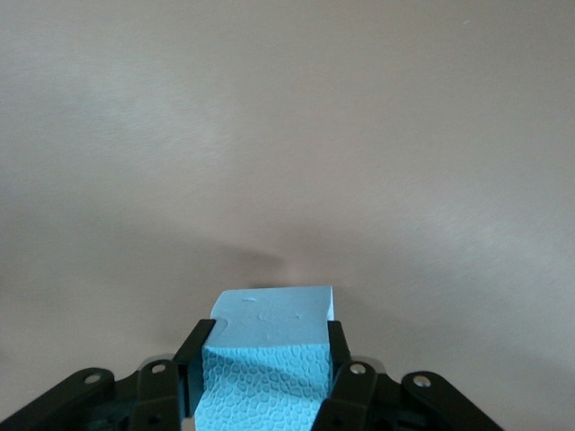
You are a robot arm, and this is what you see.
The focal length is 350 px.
The spot at pixel <538, 401> appears at a camera distance of 9.9 inches.
From the camera's viewpoint, the closer of the spot at pixel <429, 393> and the spot at pixel <39, 391> is the spot at pixel <429, 393>.
Straight-line distance, the spot at pixel <429, 393> to the spot at pixel <56, 267>: 9.2 inches.
Measured from the camera, the spot at pixel <341, 197> is 9.0 inches away.
